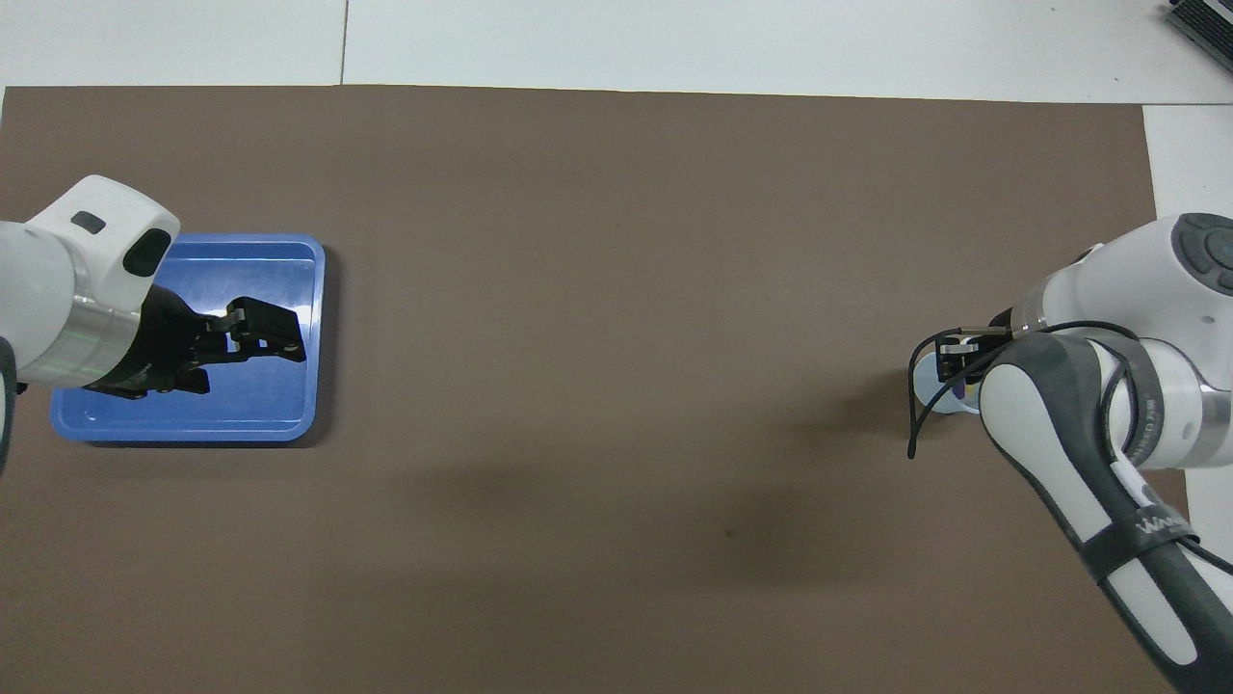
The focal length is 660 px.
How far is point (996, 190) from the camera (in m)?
0.93
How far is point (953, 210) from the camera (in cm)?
92.0
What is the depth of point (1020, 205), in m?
0.92
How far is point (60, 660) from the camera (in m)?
0.81
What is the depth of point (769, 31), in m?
0.95
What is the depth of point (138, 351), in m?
0.43
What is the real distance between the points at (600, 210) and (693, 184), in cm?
13.5
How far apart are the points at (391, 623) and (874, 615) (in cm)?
60.8
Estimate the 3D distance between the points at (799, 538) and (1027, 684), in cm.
32.9
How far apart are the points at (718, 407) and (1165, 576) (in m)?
0.53
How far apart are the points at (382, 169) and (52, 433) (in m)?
0.53
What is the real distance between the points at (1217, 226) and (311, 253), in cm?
91.4
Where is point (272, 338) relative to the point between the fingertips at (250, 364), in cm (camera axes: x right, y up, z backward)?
5.8, 2.2, 7.4
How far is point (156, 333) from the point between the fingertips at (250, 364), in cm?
15.3
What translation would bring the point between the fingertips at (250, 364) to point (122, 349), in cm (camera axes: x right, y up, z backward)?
2.1, 1.4, 18.0
